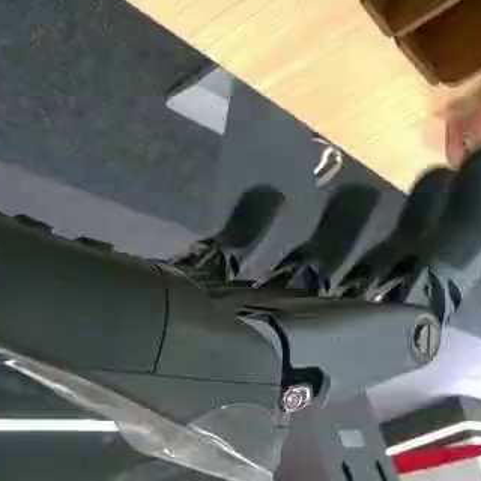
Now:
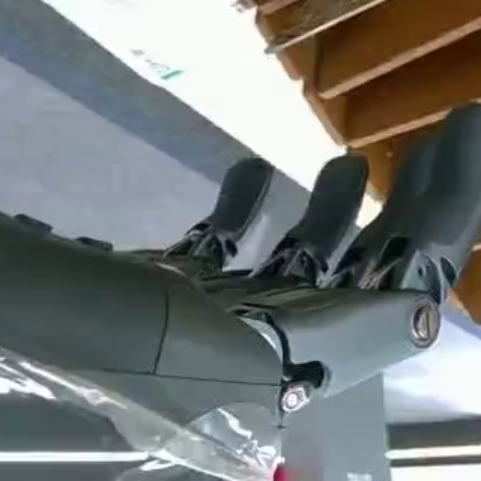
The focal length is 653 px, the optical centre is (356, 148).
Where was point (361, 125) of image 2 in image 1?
out of view
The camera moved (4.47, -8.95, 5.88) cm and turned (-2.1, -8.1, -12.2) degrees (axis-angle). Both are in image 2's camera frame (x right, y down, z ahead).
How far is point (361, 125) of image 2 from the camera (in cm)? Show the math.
Match in image 1: out of view, so can't triangulate
Estimated depth ≈ 20.1 cm
